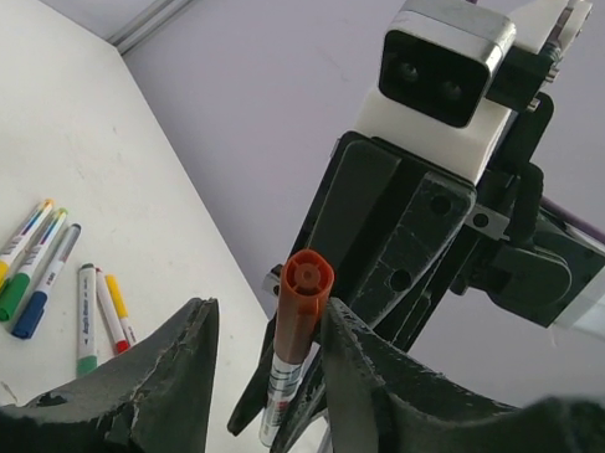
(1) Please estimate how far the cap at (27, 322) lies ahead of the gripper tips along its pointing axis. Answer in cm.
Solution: 8.6 cm.
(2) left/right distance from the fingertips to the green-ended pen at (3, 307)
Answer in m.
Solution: Left: 0.172 m.
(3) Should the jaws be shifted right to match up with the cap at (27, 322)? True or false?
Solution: False.
